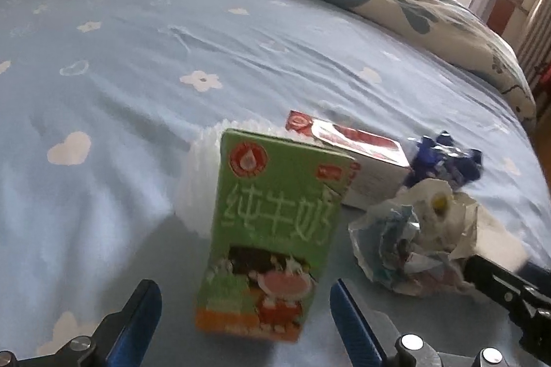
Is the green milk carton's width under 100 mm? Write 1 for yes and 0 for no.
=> 1
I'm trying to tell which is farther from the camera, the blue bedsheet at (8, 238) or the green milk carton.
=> My answer is the blue bedsheet.
